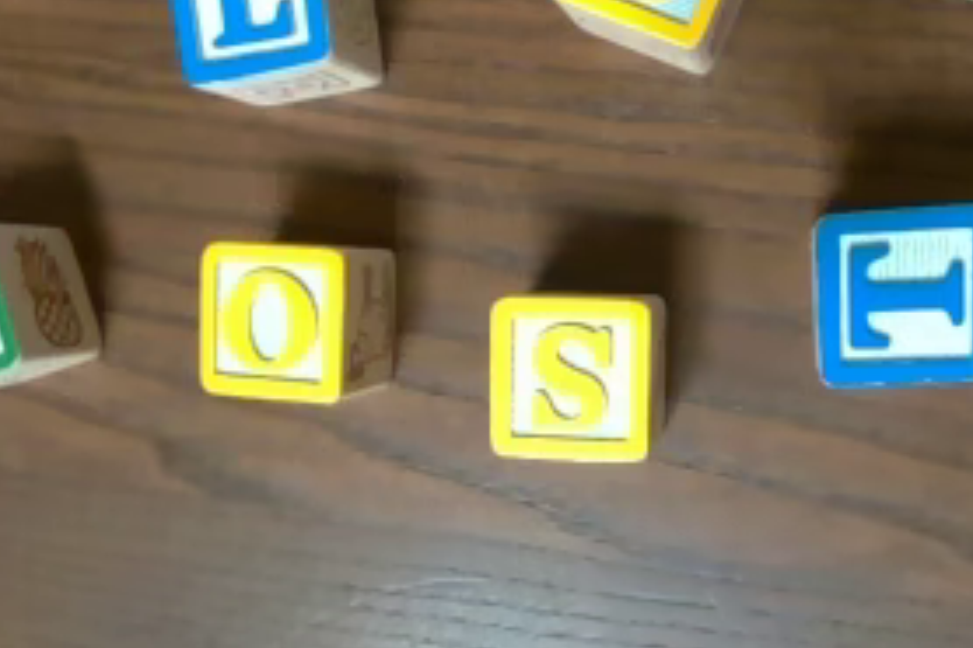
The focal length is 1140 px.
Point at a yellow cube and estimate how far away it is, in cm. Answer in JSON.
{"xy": [579, 359], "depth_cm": 21.1}
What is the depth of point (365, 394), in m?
0.251
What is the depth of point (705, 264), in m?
0.233
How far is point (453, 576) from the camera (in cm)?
25.4
